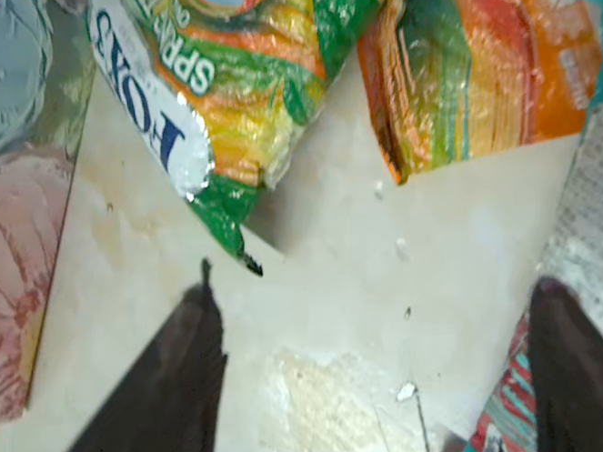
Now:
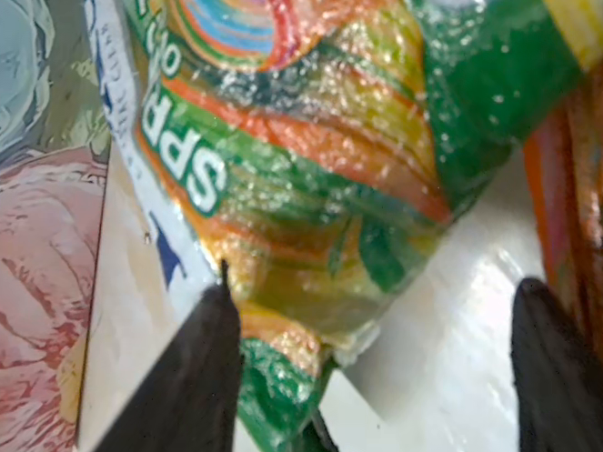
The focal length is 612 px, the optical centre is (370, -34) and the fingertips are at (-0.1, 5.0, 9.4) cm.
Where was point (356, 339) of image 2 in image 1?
[277, 164]
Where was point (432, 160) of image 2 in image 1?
[319, 45]
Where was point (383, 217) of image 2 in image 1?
[295, 79]
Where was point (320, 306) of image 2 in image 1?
[261, 138]
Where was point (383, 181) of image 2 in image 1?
[296, 58]
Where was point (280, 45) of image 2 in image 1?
out of view
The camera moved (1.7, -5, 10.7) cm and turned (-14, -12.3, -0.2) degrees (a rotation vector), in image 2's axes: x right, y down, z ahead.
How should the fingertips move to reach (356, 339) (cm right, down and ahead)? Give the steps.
In image 1: (277, 164)
Lens distortion: small
Without the rotation = (277, 164) rotated by (14, 12.3, 0.2) degrees = (411, 6)
Parallax in y = 6 - 339 = -333 px
Pixels from centre = 6 - (-34) = 40 px
Depth = (focal length * move down - pixels from centre * move ahead) / parallax = (612 * (-5) - 40 * 10.7) / (-333) = (-3060 - 428) / (-333) = -3488 / (-333) = 10.5 cm
Right of the camera ~ -0.2 cm
Down from the camera ~ 6.0 cm
Offset = (right, down, depth) - fingertips = (-0.2, 6.0, 10.5) - (-0.1, 5.0, 9.4) = (-0.1, 1.0, 1.1) cm
Between the fingers? maybe
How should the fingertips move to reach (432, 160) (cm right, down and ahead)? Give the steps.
In image 1: (319, 45)
Lens distortion: small
Without the rotation = (319, 45) rotated by (14, 12.3, 0.2) degrees = (452, -106)
Parallax in y = -106 - 160 = -266 px
Pixels from centre = -106 - (-34) = -72 px
Depth = (focal length * move down - pixels from centre * move ahead) / parallax = (612 * (-5) - (-72) * 10.7) / (-266) = (-3060 - (-770.4)) / (-266) = -2289.6 / (-266) = 8.6 cm
Right of the camera = (x - centre x) * depth / focal length = (432 - 370) * 8.6 / 612 = 0.9 cm
Down from the camera = (y - centre y) * depth / focal length = (160 - (-34)) * 8.6 / 612 = 2.7 cm
Offset = (right, down, depth) - fingertips = (0.9, 2.7, 8.6) - (-0.1, 5.0, 9.4) = (1.0, -2.3, -0.8) cm
Between the fingers? no
